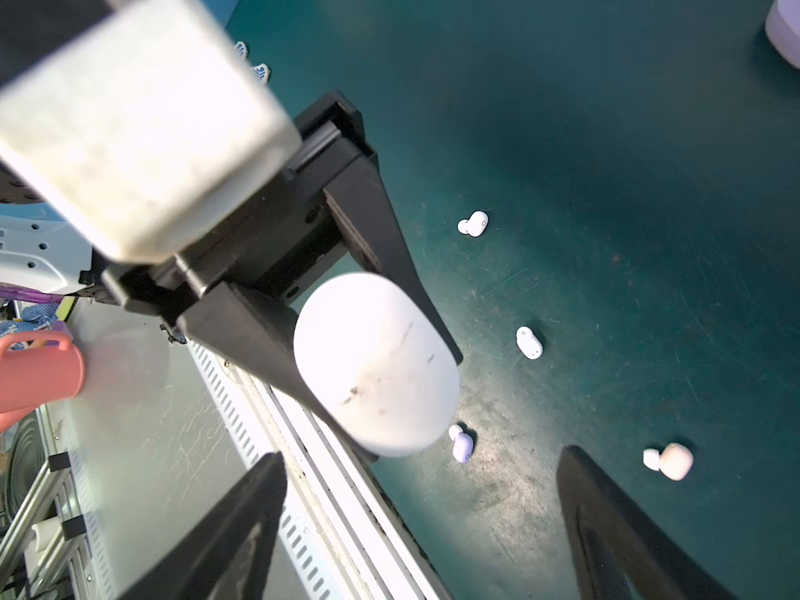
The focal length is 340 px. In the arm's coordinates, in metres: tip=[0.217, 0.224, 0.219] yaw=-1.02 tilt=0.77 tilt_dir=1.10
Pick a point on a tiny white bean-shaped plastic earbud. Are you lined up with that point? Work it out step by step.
Tiny white bean-shaped plastic earbud: at (529, 344)
Spot straight below the gripper: (420, 455)
Error right in the picture ~ 0.011 m
Error up in the picture ~ 0.027 m
Picture right, in the arm's axes = (cos(yaw), sin(yaw)) = (cos(-1.02), sin(-1.02)) = (0.523, -0.852)
Picture up, in the arm's axes = (-sin(yaw), cos(yaw)) = (0.852, 0.523)
Move = error right * picture right + error up * picture up = 0.011 * (0.523, -0.852) + 0.027 * (0.852, 0.523) = (0.029, 0.005) m
Goal = tip + move = (0.217, 0.224) + (0.029, 0.005) = (0.246, 0.229) m
Distance to move = sqrt(0.029**2 + 0.005**2) = 0.029 m
Lined up (within 0.02 m)? 0.029 >= 0.02, so no
